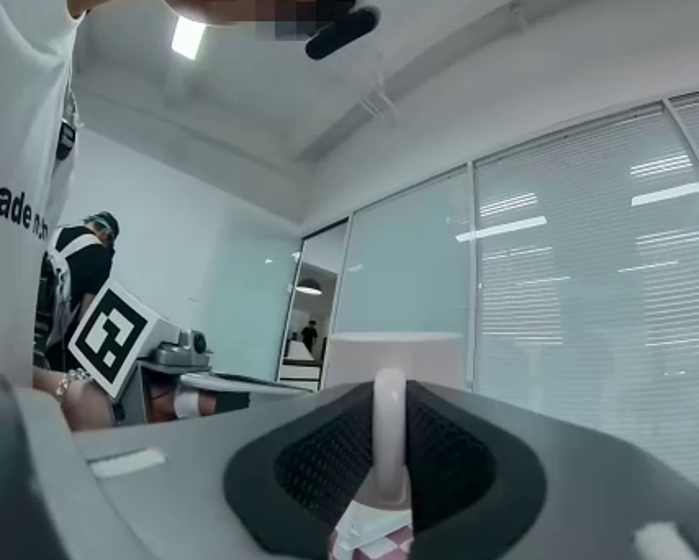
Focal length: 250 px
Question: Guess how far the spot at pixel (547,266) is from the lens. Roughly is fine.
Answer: 0.93 meters, roughly.

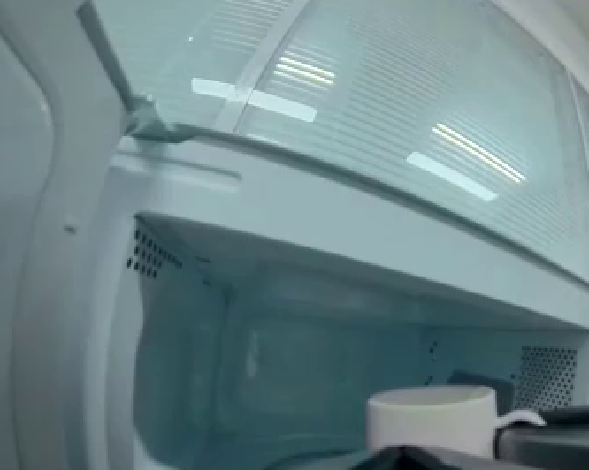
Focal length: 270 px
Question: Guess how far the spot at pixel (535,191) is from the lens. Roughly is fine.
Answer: 0.65 meters, roughly.

